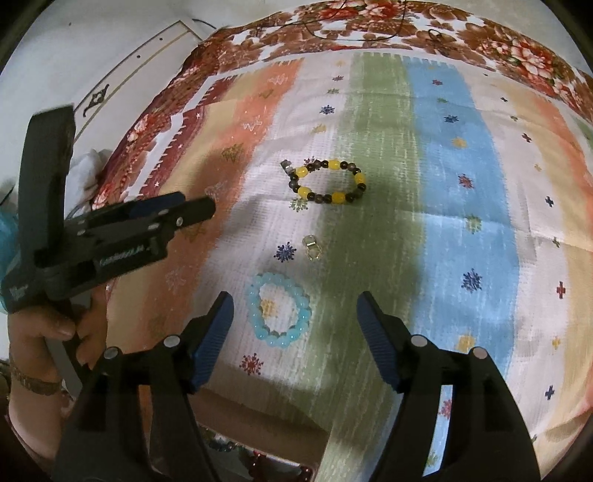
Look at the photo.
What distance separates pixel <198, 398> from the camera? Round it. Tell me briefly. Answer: Pixel <198, 398> sits about 19 centimetres away.
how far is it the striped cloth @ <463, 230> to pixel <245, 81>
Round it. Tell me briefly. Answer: I'd say 53 centimetres.
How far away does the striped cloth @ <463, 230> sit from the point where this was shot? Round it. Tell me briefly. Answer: Roughly 18 centimetres from the viewpoint.
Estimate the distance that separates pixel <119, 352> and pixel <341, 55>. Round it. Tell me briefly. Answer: Approximately 58 centimetres.
